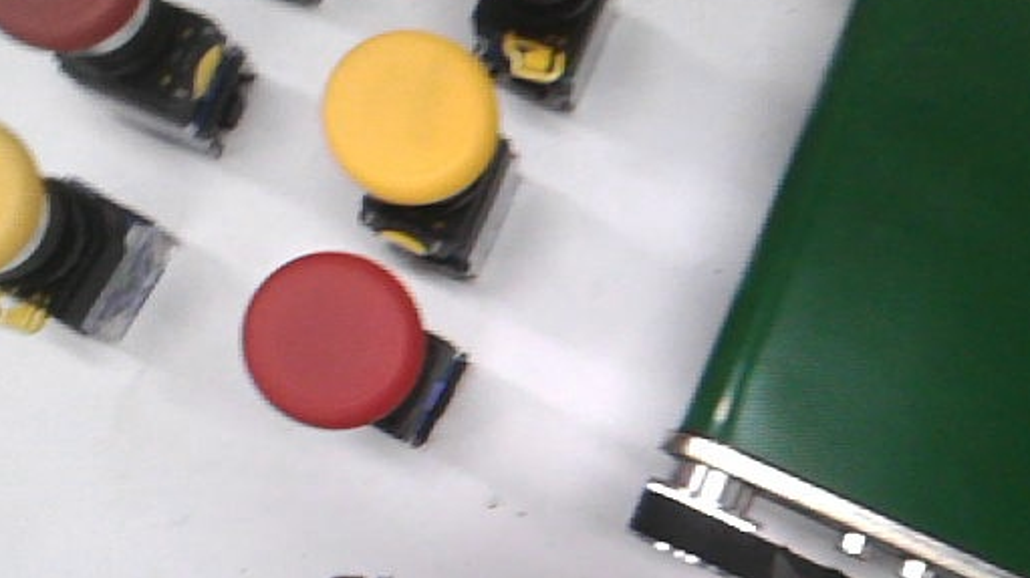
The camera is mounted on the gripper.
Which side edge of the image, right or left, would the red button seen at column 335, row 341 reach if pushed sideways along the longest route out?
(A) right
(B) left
A

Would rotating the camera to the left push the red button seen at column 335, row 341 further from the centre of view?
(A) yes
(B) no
B

